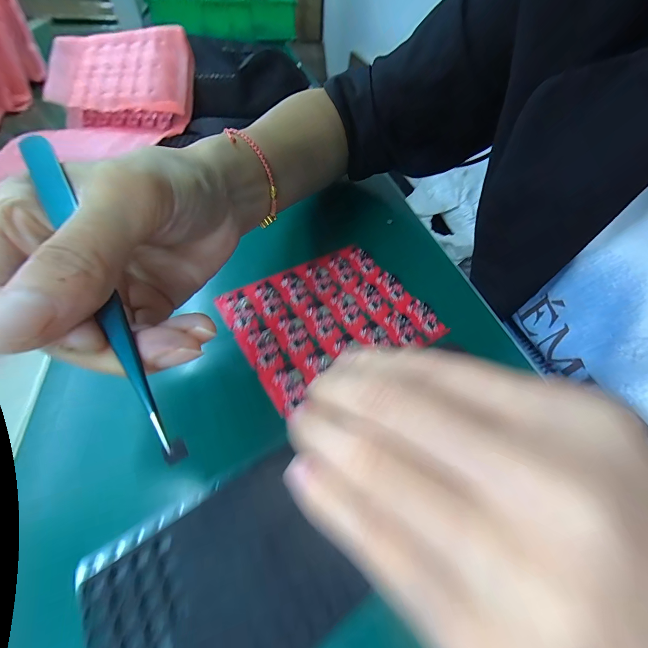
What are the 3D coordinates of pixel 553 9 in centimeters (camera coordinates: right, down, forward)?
(11.2, -15.4, 15.0)

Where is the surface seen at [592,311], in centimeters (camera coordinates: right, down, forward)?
(16.2, -0.8, 18.5)

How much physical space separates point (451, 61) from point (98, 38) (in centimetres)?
45.8

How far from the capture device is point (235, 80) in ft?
1.408

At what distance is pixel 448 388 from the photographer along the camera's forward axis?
9.2 centimetres

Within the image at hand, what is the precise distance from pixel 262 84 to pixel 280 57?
0.160 ft

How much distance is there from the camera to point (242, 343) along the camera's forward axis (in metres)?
0.203

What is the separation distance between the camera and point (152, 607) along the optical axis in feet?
0.393

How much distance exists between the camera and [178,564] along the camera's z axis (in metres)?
0.127

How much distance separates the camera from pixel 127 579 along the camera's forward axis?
4.91 inches

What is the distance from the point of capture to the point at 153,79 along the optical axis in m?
0.390

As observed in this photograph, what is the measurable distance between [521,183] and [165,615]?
10.50 inches

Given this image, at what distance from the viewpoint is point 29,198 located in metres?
0.107

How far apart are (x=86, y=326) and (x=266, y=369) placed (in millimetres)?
109

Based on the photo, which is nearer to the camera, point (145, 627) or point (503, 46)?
point (145, 627)

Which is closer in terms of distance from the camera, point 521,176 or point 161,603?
point 161,603

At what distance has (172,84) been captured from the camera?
0.405 metres

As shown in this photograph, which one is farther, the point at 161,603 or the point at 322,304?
the point at 322,304

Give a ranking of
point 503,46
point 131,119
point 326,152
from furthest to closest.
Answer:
point 131,119
point 326,152
point 503,46

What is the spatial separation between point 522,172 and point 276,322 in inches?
6.86

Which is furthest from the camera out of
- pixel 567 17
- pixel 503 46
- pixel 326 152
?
pixel 326 152

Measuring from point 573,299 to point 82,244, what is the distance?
25.1 cm

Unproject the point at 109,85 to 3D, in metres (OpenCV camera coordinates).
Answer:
(-0.272, -0.302, 0.389)
